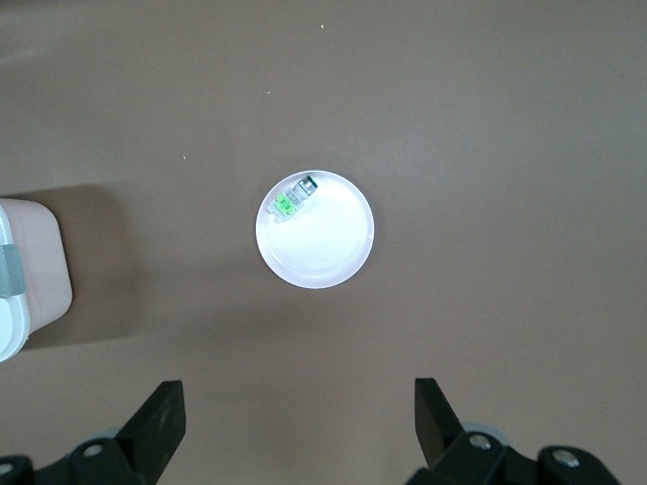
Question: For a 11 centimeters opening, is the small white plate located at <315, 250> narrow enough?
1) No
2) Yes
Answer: 1

